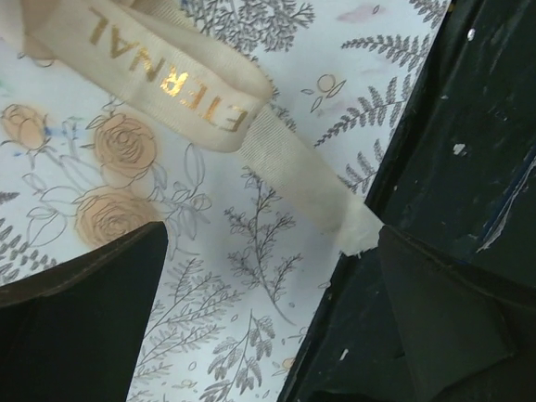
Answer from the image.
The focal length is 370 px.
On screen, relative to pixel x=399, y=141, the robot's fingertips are lower.
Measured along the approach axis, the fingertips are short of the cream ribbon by 3.0cm.
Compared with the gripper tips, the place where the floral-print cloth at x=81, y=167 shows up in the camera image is higher.
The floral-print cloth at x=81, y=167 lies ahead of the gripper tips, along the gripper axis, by 2.6cm.
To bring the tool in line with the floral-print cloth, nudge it left.
